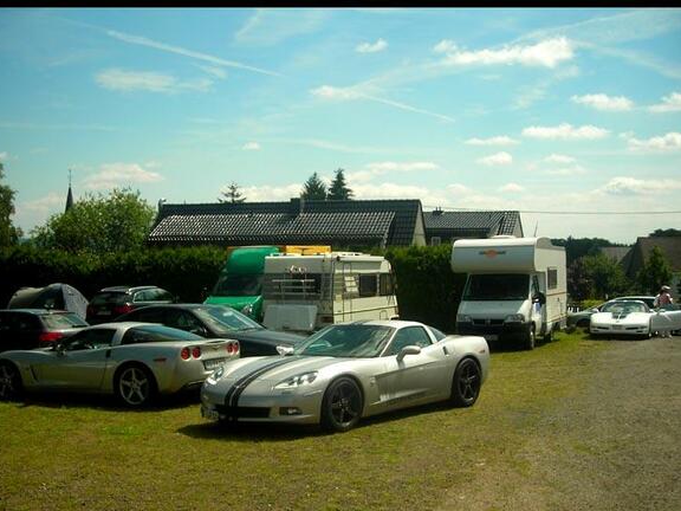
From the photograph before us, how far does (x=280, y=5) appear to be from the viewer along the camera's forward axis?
5.21 m

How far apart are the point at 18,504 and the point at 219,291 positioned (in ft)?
53.2

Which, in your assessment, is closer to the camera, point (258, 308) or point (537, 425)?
point (537, 425)

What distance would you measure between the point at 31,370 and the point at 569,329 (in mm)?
19729

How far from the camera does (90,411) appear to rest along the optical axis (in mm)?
12461

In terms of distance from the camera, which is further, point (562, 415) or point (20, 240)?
point (20, 240)

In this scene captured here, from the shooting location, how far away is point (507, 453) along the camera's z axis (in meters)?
8.79

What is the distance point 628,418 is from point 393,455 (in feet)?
12.5

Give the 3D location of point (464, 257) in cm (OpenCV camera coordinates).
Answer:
(351, 5, 2369)

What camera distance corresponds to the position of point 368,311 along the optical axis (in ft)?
74.7

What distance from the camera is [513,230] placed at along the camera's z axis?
63612 mm

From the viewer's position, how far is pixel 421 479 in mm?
7678

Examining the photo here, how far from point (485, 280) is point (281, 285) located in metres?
6.14

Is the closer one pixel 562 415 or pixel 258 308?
pixel 562 415

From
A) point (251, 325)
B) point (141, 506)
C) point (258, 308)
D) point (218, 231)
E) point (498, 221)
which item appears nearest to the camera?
point (141, 506)

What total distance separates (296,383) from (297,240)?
125ft

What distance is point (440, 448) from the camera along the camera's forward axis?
9.15m

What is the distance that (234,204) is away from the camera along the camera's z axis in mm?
52668

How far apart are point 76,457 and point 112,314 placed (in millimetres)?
16960

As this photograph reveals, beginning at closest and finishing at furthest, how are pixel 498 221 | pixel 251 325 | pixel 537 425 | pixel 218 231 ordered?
pixel 537 425 → pixel 251 325 → pixel 218 231 → pixel 498 221

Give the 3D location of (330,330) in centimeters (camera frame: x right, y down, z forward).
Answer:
(-15, 108, 1199)

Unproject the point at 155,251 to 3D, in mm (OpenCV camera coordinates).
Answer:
(-7465, -167, 33438)

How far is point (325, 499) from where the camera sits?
705 cm
